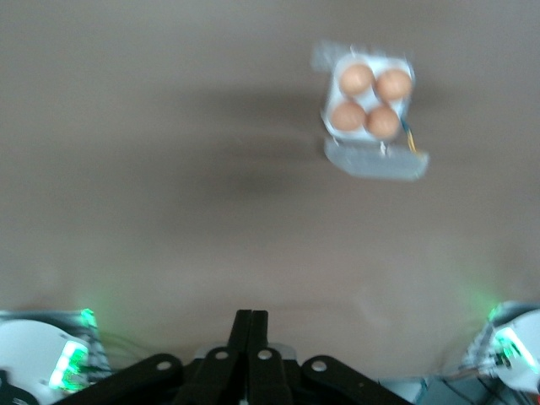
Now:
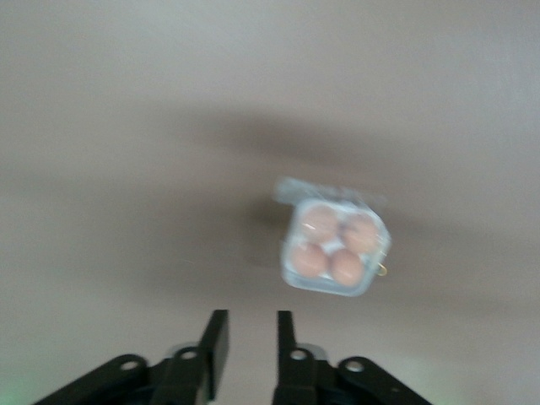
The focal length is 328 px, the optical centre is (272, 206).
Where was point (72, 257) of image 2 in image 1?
[138, 146]
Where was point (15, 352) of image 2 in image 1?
[101, 243]
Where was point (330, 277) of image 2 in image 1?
[369, 131]
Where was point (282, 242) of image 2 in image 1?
[320, 111]
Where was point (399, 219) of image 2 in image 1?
[427, 75]
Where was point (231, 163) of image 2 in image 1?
[268, 32]
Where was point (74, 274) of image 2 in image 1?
[141, 163]
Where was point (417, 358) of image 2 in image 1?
[450, 219]
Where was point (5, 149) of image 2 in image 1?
[69, 42]
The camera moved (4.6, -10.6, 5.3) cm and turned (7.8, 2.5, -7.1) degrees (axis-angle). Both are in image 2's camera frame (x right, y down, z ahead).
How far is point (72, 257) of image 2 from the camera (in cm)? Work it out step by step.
Same point in image 1: (138, 146)
Lens distortion: small
With the camera's turn undone = (138, 146) rotated by (-7.8, -2.5, 7.1) degrees = (129, 174)
Parallax in y = 174 - 257 = -83 px
Pixels from centre = 174 - 206 = -32 px
Depth = (focal length * move down - pixels from centre * move ahead) / parallax = (328 * (-10.6) - (-32) * 5.3) / (-83) = (-3476.8 - (-169.6)) / (-83) = -3307.2 / (-83) = 39.8 cm
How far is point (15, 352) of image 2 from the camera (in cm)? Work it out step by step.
Same point in image 1: (101, 243)
Lens distortion: small
With the camera's turn undone = (101, 243) rotated by (-7.8, -2.5, 7.1) degrees = (72, 267)
Parallax in y = 267 - 352 = -85 px
Pixels from centre = 267 - 206 = 61 px
Depth = (focal length * move down - pixels from centre * move ahead) / parallax = (328 * (-10.6) - 61 * 5.3) / (-85) = (-3476.8 - 323.3) / (-85) = -3800.1 / (-85) = 44.7 cm
